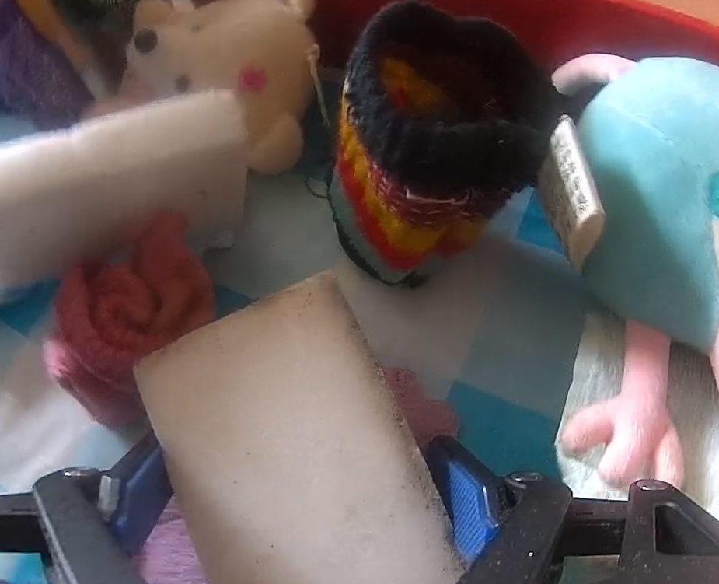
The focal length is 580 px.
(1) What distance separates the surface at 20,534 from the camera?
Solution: 7.5cm
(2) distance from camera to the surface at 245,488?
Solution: 11.2cm
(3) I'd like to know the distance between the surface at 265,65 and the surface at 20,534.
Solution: 17.7cm
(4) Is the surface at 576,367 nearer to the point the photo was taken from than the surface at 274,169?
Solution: yes
